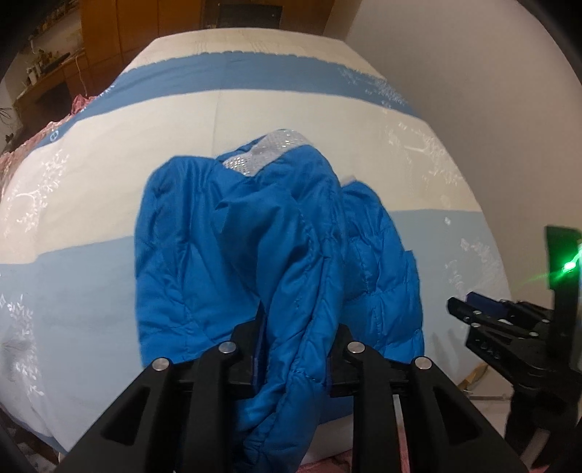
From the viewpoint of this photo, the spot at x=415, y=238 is 316 mm away.
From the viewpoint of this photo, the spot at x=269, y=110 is 372 mm away.
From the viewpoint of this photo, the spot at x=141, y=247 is 180 mm away.
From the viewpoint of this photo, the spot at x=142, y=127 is 301 mm away.
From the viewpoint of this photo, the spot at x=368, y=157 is 368 mm away.
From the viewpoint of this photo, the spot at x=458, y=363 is 245 mm away.
